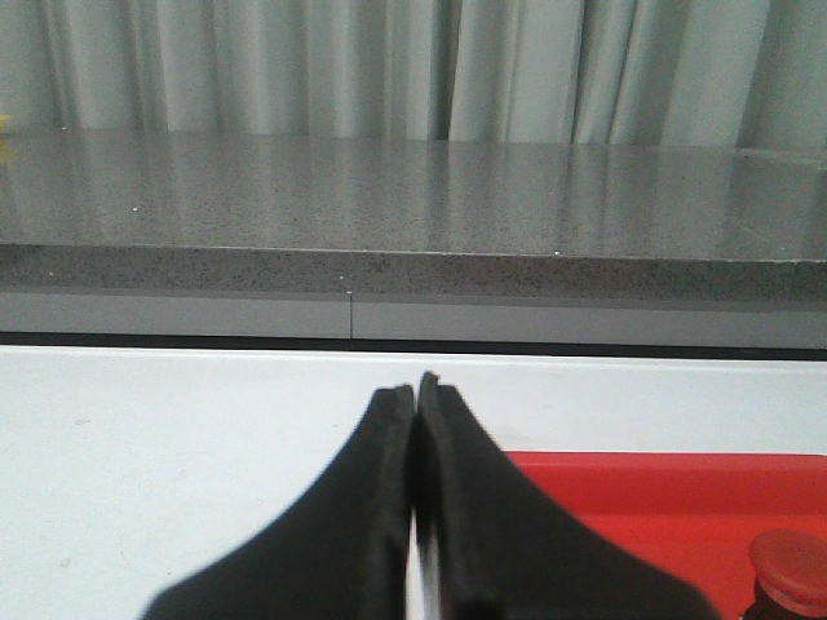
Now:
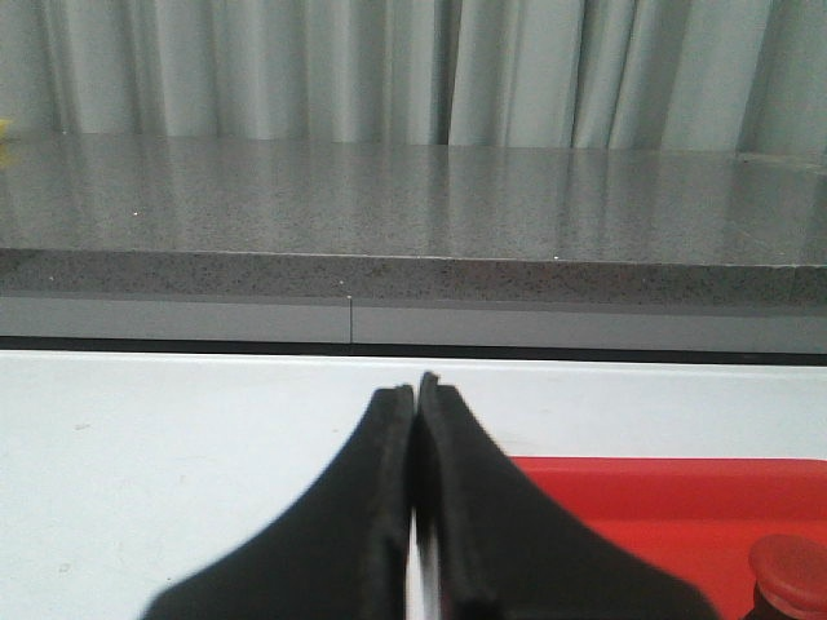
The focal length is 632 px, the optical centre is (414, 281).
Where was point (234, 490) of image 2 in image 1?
[234, 484]
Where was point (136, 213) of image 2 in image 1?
[136, 208]
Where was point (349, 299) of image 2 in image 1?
[349, 294]
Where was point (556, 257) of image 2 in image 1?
[556, 252]
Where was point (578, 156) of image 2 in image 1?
[578, 152]
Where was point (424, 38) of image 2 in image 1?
[424, 33]
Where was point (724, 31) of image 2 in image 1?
[725, 27]
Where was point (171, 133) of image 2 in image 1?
[172, 129]
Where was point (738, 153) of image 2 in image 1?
[738, 148]
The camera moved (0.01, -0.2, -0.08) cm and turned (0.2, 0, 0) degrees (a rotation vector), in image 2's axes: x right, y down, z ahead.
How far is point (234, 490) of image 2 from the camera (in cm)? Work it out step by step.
In image 1: (234, 484)
Lens distortion: small
With the camera's turn undone = (234, 484) rotated by (-0.2, 0, 0) degrees = (234, 486)
Shift in y = 486 - 490 = -4 px, too small to triangulate
Depth by eye: about 40.5 cm
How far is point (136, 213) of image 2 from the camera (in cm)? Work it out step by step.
In image 1: (136, 208)
Lens distortion: small
With the camera's turn undone = (136, 208) rotated by (-0.2, 0, 0) degrees = (136, 210)
Shift in y = 210 - 213 = -3 px, too small to triangulate
Depth by eye: about 64.4 cm
